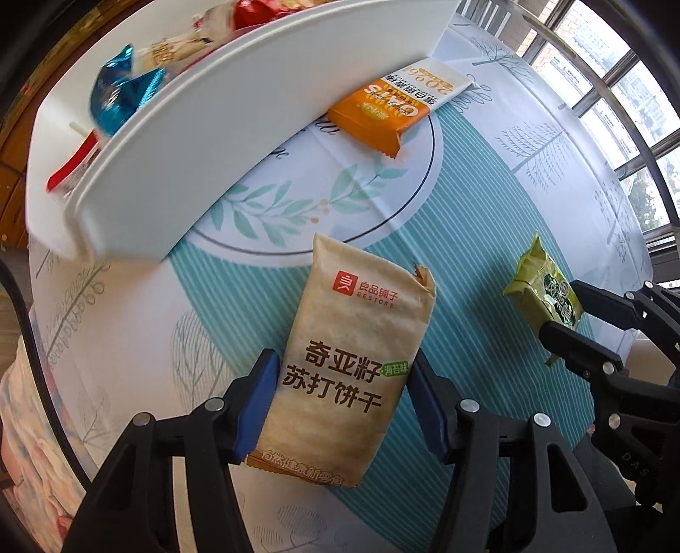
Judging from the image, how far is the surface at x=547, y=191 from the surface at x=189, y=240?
242 mm.
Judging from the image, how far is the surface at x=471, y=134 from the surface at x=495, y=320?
123 mm.
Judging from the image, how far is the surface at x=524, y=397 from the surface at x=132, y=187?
234 mm.
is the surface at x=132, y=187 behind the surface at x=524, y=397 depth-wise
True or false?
False.
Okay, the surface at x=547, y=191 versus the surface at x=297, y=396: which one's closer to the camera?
The surface at x=297, y=396.
